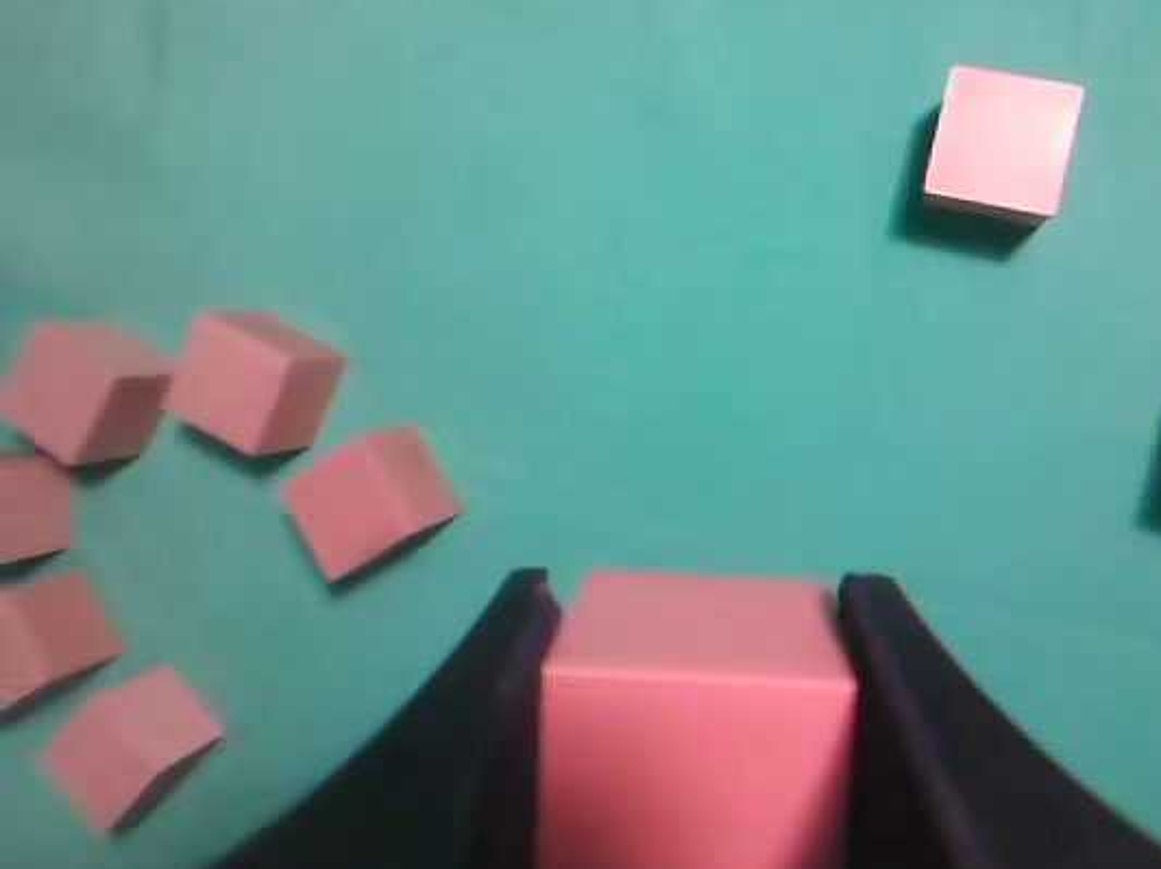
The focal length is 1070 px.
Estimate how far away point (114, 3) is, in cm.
33.0
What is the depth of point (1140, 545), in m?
0.271
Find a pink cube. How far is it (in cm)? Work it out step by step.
Pixel: (700, 695)
Edges: (540, 733), (849, 743)
Apparent size = sqrt((849 - 540)**2 + (743 - 733)**2) = 309 px
Physical size ~ 2.9 cm
Depth = focal length * physical size / apparent size = 1070 * 2.9 / 309 = 10.0 cm
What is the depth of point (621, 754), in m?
0.101
